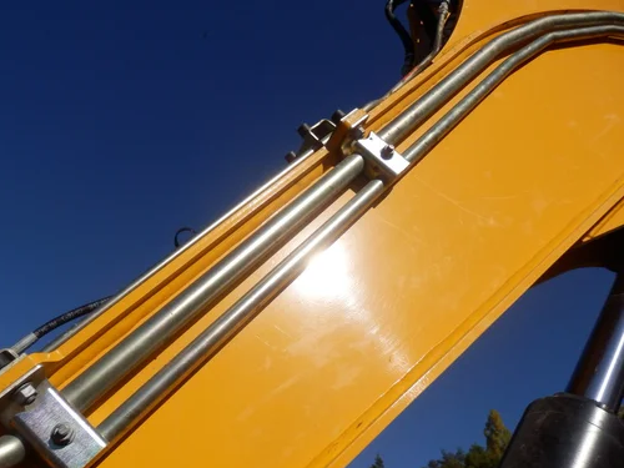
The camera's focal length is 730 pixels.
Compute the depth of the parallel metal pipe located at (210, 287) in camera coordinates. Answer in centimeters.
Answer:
181.5
